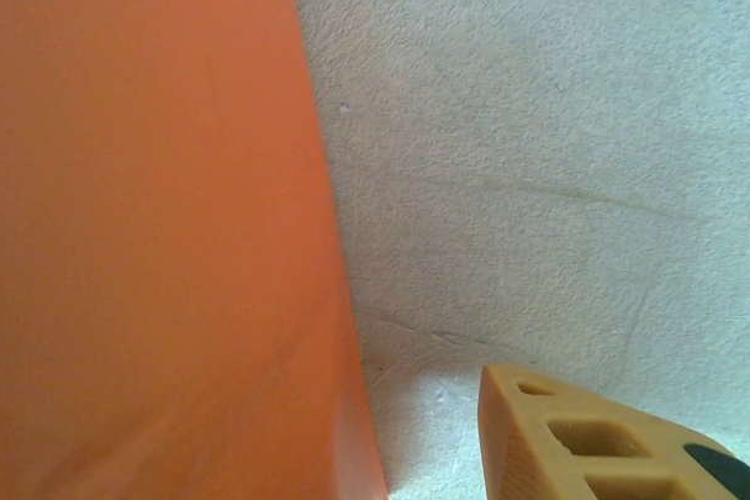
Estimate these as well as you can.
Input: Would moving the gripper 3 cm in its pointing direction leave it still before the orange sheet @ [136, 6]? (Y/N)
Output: N
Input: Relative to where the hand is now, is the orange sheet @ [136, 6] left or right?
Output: left
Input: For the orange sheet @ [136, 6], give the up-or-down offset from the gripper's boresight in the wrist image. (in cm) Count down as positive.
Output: -6.7
